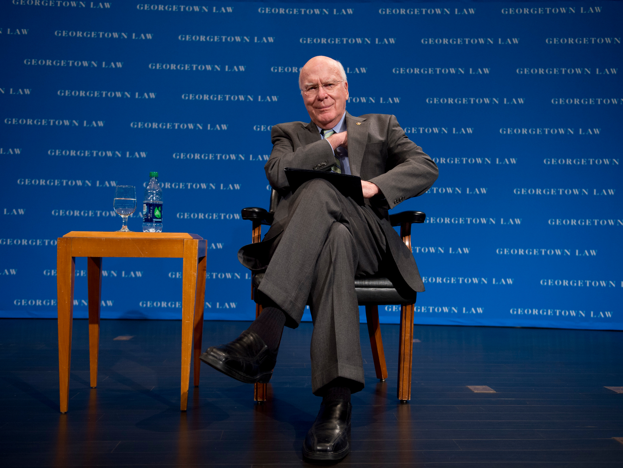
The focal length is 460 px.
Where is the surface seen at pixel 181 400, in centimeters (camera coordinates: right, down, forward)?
(-38, 49, 136)

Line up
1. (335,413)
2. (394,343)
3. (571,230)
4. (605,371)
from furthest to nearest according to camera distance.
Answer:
(571,230)
(394,343)
(605,371)
(335,413)

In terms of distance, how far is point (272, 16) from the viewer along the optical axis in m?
3.61

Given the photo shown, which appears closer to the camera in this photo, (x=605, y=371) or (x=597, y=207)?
(x=605, y=371)

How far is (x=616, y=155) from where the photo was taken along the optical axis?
3432mm

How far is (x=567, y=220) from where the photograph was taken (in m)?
3.41

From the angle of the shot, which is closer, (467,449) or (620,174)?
(467,449)

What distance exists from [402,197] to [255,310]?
1.76 m

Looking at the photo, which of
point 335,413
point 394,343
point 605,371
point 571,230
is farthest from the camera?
point 571,230

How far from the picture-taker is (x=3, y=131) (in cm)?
352

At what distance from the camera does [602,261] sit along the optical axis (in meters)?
3.39

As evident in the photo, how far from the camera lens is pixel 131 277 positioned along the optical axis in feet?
11.4

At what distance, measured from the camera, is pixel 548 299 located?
11.1 feet

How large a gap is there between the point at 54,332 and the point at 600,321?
3751 mm

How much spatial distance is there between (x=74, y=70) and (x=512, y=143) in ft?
11.2

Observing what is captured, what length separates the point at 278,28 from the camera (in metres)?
3.61

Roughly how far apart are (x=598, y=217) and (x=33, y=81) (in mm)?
4400

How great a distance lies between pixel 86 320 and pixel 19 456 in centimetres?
252

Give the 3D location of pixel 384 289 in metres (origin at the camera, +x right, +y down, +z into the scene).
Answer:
(0.23, 0.18, 1.46)

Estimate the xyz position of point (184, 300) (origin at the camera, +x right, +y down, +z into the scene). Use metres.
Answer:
(-0.38, 0.20, 1.39)

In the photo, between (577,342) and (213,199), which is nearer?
(577,342)

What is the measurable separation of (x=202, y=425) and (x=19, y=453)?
0.42 meters

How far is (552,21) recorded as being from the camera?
349 cm
